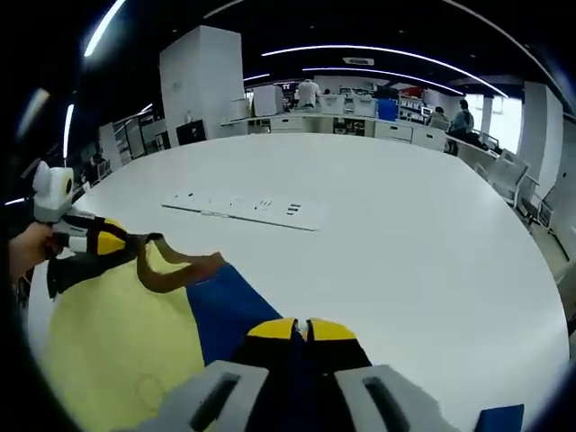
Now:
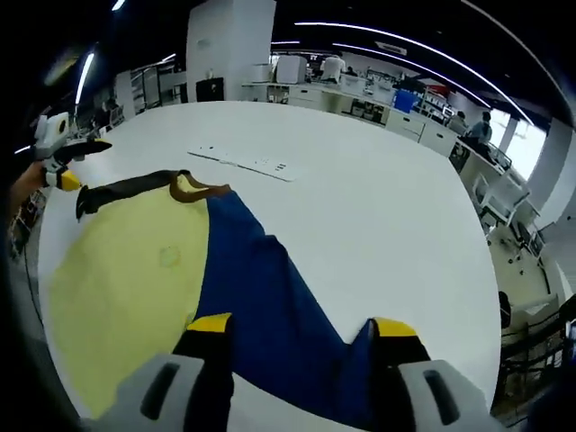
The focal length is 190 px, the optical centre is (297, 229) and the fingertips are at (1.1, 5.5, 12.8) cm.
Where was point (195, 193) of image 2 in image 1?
[173, 275]
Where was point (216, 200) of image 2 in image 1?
[204, 285]
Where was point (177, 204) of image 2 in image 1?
[150, 296]
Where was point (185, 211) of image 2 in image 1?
[161, 310]
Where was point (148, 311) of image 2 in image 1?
out of view
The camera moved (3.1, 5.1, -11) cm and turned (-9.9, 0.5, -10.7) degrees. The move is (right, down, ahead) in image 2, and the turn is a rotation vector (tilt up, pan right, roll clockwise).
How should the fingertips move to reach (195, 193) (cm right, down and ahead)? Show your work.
Same point in image 1: (173, 275)
Lens distortion: too large to triangulate
Depth by eye ~ 26.0 cm
Right of the camera ~ -15.7 cm
Down from the camera ~ -5.6 cm
Offset = (right, down, depth) - fingertips = (-15.7, -5.6, 26.0) - (1.1, 5.5, 12.8) = (-16.8, -11.1, 13.2) cm
Between the fingers? no
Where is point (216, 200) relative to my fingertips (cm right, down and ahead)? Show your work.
Same point in image 1: (204, 285)
Lens distortion: too large to triangulate
Depth by eye ~ 25.7 cm
Right of the camera ~ -11.8 cm
Down from the camera ~ -4.3 cm
Offset = (right, down, depth) - fingertips = (-11.8, -4.3, 25.7) - (1.1, 5.5, 12.8) = (-12.9, -9.8, 12.9) cm
Between the fingers? no
